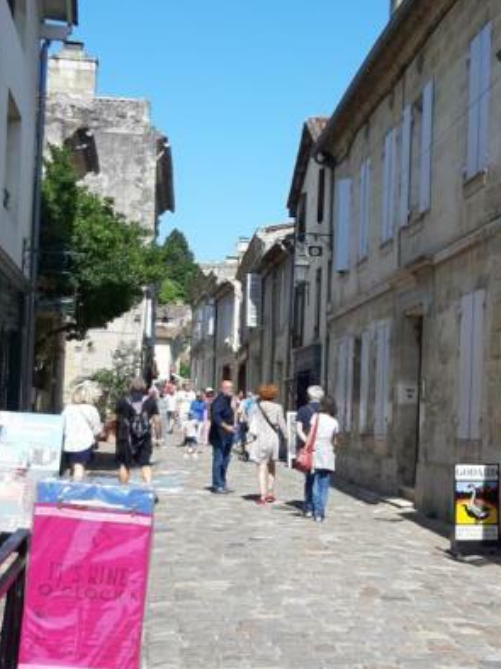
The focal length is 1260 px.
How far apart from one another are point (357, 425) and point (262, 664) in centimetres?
1563

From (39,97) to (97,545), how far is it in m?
15.3

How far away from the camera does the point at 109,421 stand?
93.7 feet

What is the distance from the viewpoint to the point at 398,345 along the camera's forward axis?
1902 centimetres

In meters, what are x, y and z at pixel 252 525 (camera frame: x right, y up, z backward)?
(0.02, -2.17, -14.26)

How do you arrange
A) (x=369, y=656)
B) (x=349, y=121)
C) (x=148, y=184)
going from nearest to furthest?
(x=369, y=656) < (x=349, y=121) < (x=148, y=184)

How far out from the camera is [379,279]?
20.9 meters

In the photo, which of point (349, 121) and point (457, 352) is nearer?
point (457, 352)

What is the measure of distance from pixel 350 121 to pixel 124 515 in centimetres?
2009

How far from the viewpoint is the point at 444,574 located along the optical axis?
11124 millimetres

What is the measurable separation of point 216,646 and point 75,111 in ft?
98.0

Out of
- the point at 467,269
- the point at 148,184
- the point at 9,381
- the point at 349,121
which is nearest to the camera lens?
the point at 467,269

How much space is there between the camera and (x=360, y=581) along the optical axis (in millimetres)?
10335

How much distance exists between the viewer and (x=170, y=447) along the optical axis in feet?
115

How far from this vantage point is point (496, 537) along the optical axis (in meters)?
12.3

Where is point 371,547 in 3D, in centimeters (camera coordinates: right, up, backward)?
(124, -219, -1283)

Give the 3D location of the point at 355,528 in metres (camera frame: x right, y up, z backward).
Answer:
(1.23, -2.28, -14.64)

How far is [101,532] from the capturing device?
492 centimetres

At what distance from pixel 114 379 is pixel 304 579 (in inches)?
850

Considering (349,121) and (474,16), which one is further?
(349,121)

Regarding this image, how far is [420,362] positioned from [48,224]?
24.3 feet

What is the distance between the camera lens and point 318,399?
16285mm

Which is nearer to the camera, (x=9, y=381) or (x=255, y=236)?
(x=9, y=381)
